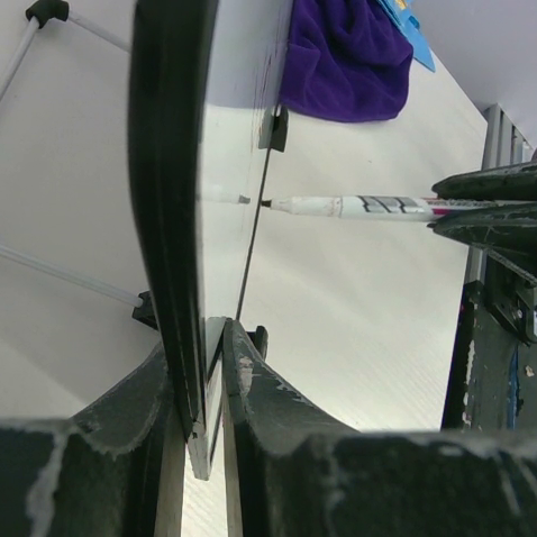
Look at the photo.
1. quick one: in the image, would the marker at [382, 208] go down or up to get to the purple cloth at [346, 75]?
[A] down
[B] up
B
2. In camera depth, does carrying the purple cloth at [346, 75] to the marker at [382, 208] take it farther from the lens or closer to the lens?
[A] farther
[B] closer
B
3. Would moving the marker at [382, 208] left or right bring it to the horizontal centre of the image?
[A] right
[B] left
B
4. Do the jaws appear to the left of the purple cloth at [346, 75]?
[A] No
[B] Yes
B
